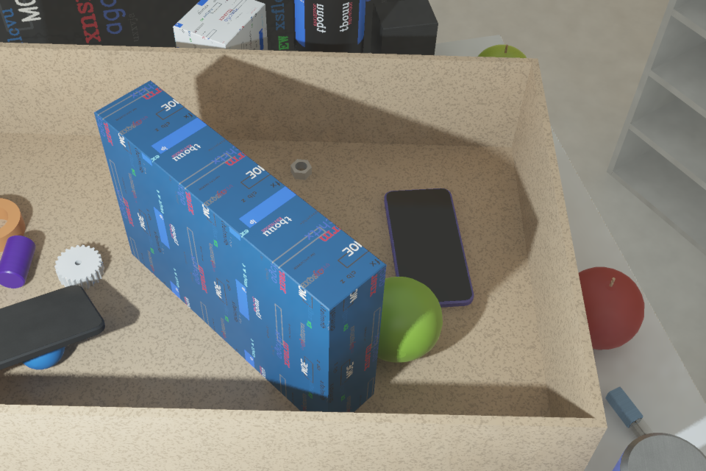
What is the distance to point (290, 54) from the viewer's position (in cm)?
86.6

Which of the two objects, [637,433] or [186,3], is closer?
[637,433]

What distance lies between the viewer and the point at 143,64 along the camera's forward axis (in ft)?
2.869

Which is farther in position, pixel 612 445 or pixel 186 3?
pixel 186 3

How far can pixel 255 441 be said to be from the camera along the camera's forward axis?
0.642m

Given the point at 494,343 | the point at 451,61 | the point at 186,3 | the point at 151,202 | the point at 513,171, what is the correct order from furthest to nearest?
the point at 186,3 → the point at 513,171 → the point at 451,61 → the point at 494,343 → the point at 151,202

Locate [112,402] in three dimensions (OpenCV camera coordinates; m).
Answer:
(-0.205, 0.142, 0.751)

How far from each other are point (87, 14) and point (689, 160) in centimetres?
132.1

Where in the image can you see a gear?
(79, 266)

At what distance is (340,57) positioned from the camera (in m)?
0.865

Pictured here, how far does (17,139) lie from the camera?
944mm

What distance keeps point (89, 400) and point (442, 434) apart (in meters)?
0.313

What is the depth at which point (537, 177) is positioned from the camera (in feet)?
2.714

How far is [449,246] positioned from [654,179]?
142.0 cm

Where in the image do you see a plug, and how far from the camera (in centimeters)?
(627, 411), 74.9 centimeters

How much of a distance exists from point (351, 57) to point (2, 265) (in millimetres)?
382

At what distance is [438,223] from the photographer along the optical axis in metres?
0.877

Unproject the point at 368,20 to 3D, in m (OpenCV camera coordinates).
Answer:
(0.025, -0.341, 1.401)

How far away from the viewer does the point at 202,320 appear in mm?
806
